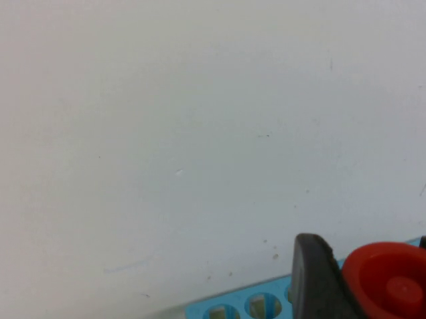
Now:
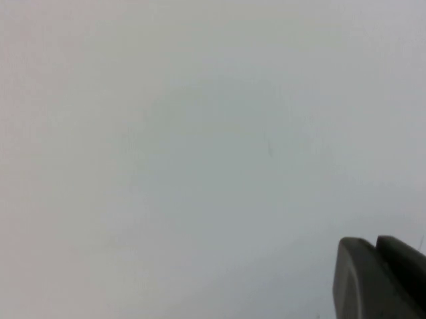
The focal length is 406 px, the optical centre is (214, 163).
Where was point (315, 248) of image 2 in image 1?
[289, 154]
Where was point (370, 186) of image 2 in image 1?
[381, 73]
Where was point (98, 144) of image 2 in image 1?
out of view
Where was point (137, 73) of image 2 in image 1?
out of view
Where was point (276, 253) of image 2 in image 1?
[234, 150]
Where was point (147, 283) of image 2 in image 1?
[33, 154]
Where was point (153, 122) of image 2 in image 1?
out of view
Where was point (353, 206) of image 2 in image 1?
[353, 101]
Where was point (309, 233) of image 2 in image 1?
[286, 128]
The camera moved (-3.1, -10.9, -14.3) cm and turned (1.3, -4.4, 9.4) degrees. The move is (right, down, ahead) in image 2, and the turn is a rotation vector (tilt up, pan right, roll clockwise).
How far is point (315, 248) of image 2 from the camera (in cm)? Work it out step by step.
Match in image 1: (289, 154)
Lens distortion: small
Corrected for the turn = (289, 154) rotated by (-1.3, 4.4, -9.4) degrees = (320, 148)
Disparity in y = 148 − 248 = -100 px
Pixels from centre = 148 − 163 = -15 px
Depth = (focal length × move down − pixels from centre × move ahead) ÷ disparity = (406 × (-10.9) − (-15) × (-14.3)) ÷ (-100) = (-4425.4 − 214.5) ÷ (-100) = -4639.9 ÷ (-100) = 46.4 cm
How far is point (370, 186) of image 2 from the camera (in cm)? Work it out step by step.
Match in image 1: (381, 73)
Lens distortion: small
Corrected for the turn = (381, 73) rotated by (-1.3, 4.4, -9.4) degrees = (401, 50)
Disparity in y = 50 − 186 = -136 px
Pixels from centre = 50 − 163 = -113 px
Depth = (focal length × move down − pixels from centre × move ahead) ÷ disparity = (406 × (-10.9) − (-113) × (-14.3)) ÷ (-136) = (-4425.4 − 1615.9) ÷ (-136) = -6041.3 ÷ (-136) = 44.4 cm
